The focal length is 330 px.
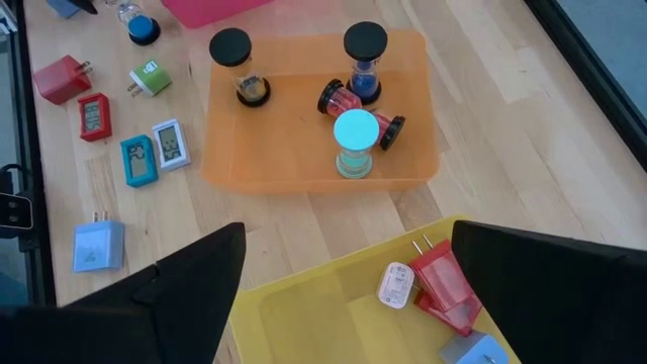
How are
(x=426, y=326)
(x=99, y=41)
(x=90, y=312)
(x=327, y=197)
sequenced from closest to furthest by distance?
(x=90, y=312) → (x=426, y=326) → (x=327, y=197) → (x=99, y=41)

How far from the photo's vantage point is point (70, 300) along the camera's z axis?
1.284 feet

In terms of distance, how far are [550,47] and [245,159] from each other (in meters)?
0.44

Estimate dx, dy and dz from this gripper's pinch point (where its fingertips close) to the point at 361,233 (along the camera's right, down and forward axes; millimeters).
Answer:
(36, 44, 279)

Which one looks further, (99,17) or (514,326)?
(99,17)

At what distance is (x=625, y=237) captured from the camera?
365mm

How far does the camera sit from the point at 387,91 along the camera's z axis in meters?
0.44

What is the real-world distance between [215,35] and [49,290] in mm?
365

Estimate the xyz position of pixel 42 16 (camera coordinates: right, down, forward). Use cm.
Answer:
(-44.7, -26.2, 52.2)

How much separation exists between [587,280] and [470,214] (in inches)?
13.78

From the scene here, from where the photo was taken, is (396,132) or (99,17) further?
(99,17)

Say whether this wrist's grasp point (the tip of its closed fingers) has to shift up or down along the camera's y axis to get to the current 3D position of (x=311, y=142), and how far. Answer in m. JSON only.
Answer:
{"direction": "up", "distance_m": 0.068}

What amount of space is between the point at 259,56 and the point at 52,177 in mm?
325

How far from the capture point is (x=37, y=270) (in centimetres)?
40.0

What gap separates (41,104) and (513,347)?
622 mm

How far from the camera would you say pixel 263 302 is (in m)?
0.37

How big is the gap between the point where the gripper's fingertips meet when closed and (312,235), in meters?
0.29

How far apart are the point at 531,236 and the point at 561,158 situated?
0.40 m

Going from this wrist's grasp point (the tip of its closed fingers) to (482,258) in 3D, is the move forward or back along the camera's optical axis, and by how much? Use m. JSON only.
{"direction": "back", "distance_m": 0.019}

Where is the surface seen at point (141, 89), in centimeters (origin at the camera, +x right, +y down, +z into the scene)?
(-25.9, -13.0, 46.8)

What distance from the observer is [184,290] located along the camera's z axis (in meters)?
0.07

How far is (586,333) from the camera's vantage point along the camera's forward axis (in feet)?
0.20

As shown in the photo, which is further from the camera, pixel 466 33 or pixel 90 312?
pixel 466 33

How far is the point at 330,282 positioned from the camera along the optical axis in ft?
1.23

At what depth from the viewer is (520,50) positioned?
1.448 ft

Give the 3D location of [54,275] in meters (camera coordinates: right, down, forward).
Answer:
(-0.332, 0.119, 0.403)

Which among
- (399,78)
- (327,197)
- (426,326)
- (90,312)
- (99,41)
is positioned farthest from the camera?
(99,41)
